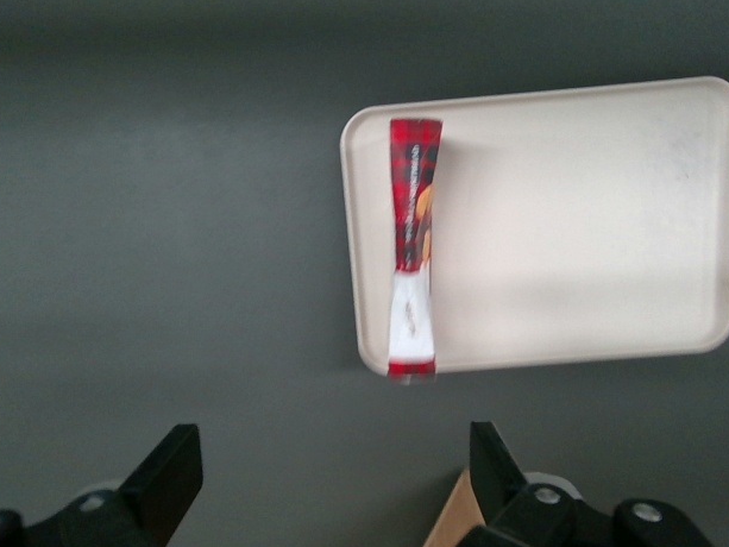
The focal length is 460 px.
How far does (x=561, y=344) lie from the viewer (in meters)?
0.47

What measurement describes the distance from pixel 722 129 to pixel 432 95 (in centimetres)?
27.8

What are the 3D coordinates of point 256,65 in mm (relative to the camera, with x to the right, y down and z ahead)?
(-105, -201, 447)

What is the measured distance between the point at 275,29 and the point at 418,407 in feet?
1.33

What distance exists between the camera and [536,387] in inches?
18.94

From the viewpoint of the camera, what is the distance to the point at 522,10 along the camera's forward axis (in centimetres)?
43.1

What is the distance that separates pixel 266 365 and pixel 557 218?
1.093 ft

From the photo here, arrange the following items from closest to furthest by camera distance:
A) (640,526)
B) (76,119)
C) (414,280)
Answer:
1. (640,526)
2. (414,280)
3. (76,119)

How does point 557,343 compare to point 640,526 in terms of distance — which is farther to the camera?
point 557,343

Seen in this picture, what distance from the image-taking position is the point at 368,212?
0.46 meters

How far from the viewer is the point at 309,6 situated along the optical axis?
1.438 ft

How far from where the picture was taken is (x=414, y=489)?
0.50 m

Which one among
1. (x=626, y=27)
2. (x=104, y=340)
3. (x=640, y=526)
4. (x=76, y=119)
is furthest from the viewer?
(x=104, y=340)

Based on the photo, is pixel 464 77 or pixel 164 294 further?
pixel 164 294

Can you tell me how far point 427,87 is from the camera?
1.456 feet

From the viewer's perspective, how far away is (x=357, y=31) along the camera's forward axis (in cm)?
44.0

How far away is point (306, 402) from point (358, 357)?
3.00 inches

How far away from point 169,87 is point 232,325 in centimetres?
24.5

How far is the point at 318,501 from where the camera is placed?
0.51 m

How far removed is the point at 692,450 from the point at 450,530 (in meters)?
0.27

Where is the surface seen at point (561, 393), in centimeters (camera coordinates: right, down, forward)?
(20.8, 12.6, 48.1)

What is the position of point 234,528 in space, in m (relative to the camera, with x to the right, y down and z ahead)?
(-0.148, 0.291, 0.519)

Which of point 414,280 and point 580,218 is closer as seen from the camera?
point 414,280
